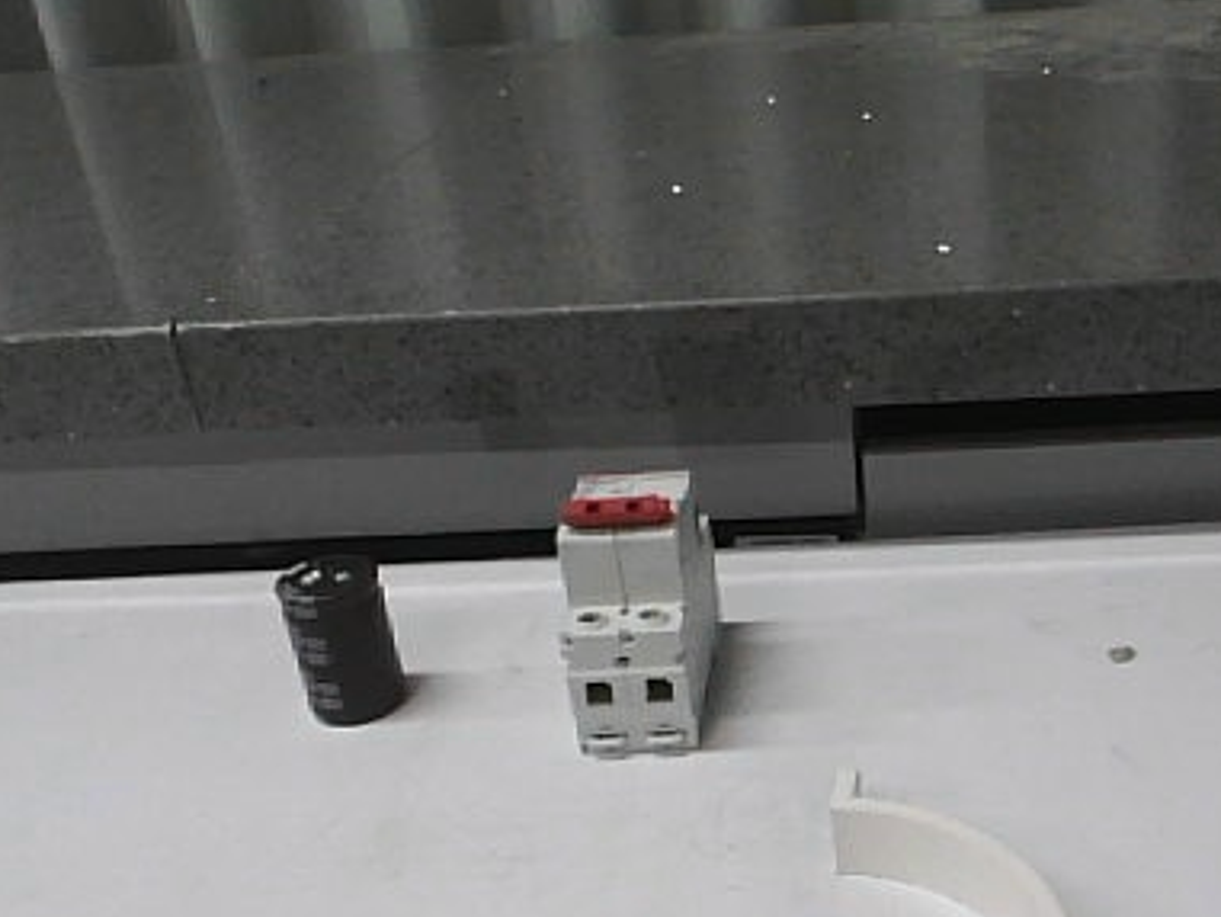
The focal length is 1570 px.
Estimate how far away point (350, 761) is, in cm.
47.4
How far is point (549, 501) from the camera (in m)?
0.577
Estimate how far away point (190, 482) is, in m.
0.579
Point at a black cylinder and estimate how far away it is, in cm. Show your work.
Pixel: (331, 594)
Edges: (321, 560), (367, 721)
Size in the image = sqrt((367 - 321)^2 + (721 - 560)^2) = 167 px
True size ≈ 5.2 cm
Depth = focal length * true size / size in the image = 1570 * 5.2 / 167 = 48.9 cm
